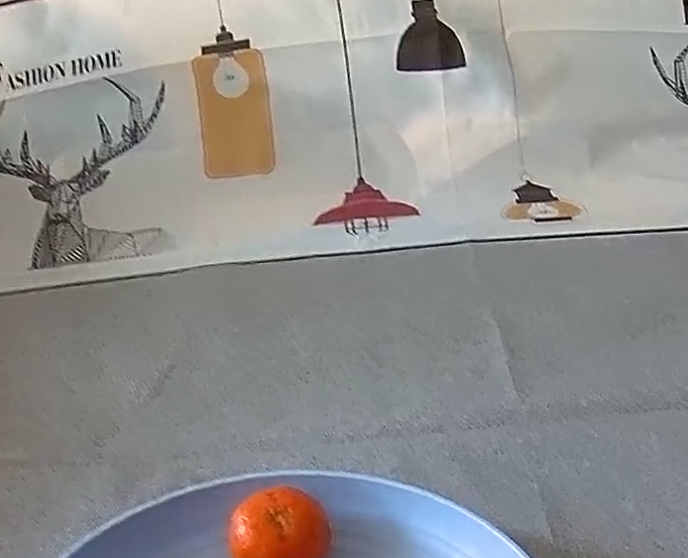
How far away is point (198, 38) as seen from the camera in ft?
2.039

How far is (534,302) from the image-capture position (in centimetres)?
46.0

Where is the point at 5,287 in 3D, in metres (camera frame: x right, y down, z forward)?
(-0.268, 0.000, 0.564)

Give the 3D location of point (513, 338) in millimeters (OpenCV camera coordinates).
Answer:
(97, 32, 425)

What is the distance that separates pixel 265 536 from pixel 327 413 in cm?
12.1

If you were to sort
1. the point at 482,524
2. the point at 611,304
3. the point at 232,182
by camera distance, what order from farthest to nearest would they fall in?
the point at 232,182
the point at 611,304
the point at 482,524

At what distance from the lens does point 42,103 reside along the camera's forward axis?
63.5cm

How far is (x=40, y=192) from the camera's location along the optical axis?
25.26 inches

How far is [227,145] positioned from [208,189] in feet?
0.136

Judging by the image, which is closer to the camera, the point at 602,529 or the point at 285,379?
the point at 602,529

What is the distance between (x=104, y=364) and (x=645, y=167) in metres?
0.464

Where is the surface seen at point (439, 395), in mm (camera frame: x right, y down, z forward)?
(49, 58, 382)

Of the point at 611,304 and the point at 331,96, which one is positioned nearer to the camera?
the point at 611,304

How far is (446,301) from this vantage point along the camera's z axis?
0.470 metres

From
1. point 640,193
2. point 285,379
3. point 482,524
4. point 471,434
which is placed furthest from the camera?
point 640,193

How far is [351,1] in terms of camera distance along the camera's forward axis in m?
0.612

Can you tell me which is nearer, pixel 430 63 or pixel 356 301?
pixel 356 301

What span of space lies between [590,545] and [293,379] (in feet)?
0.620

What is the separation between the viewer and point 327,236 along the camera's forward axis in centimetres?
57.6

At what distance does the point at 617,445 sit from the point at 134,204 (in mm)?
449

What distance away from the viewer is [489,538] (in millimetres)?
255

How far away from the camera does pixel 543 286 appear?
0.476 meters

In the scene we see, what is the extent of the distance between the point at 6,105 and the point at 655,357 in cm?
56.9
